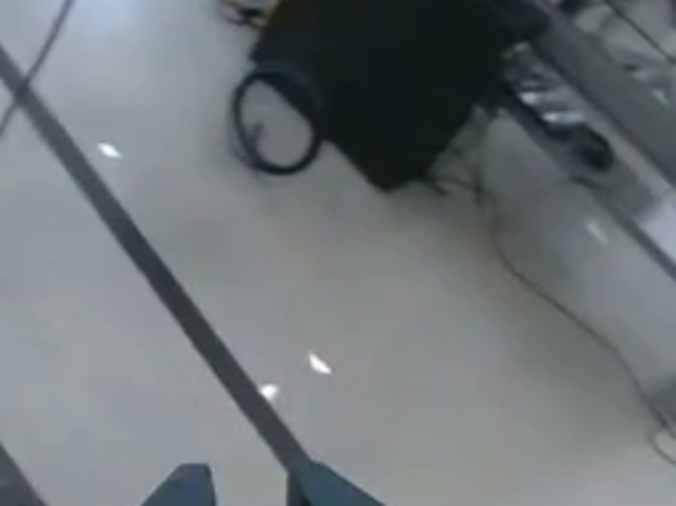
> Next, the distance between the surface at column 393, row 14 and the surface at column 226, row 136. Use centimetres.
Around 50.7 centimetres, point to point.
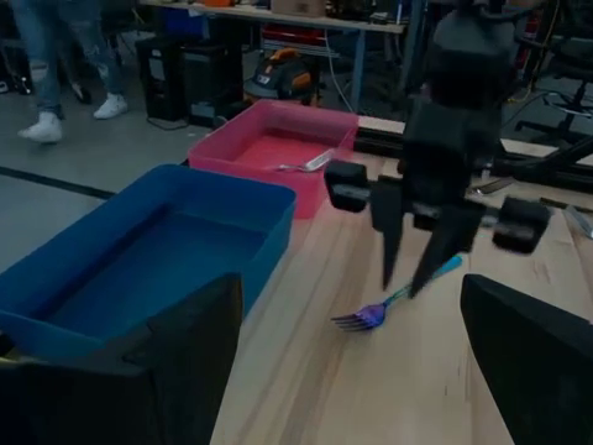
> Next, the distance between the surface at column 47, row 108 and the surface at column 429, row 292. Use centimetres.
Around 287.7 centimetres, point to point.
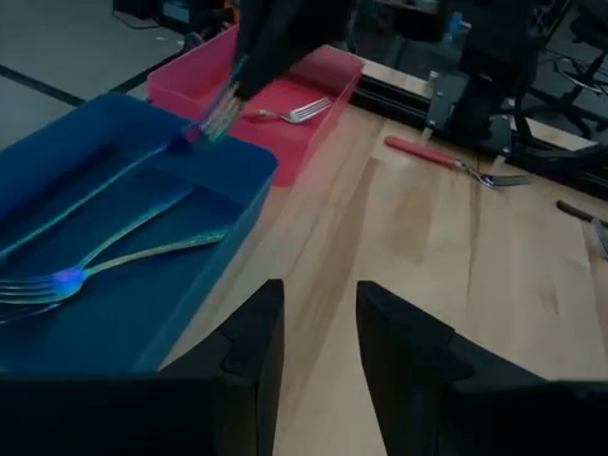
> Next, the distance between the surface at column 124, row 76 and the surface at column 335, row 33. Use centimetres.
Around 220.1 centimetres, point to point.
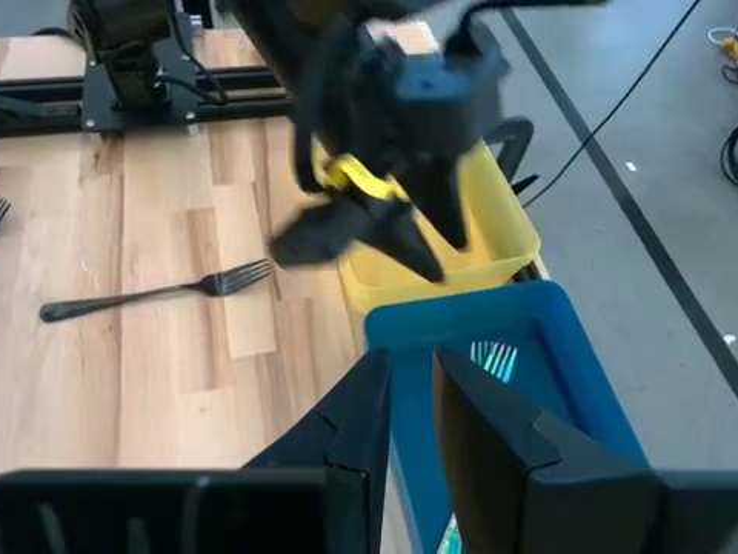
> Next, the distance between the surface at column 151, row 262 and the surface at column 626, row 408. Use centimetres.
Around 132.6 centimetres, point to point.
